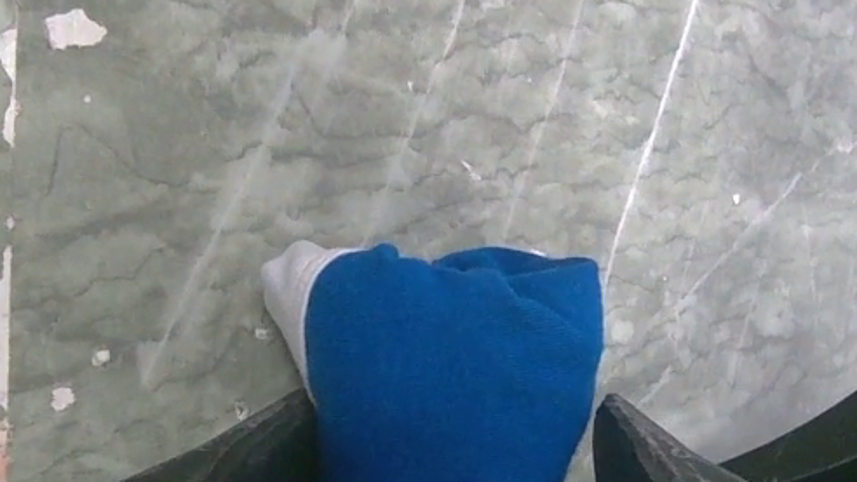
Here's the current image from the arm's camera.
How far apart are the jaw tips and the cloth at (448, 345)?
26mm
